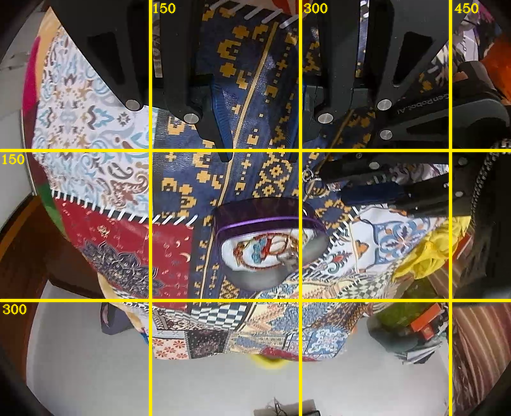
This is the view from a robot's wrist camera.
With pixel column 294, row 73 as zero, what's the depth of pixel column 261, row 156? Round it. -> 4 cm behind.
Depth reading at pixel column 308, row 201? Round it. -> I'd say 18 cm.
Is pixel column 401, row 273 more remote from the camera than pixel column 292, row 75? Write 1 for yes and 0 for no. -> 1
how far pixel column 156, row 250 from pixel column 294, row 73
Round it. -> Somewhere around 18 cm.
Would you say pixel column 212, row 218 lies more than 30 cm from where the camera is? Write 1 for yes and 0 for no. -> 0
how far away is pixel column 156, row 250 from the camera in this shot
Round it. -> Close to 17 cm.
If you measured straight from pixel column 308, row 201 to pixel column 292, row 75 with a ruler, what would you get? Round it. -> My estimate is 11 cm.
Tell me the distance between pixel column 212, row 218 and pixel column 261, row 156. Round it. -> Approximately 7 cm.
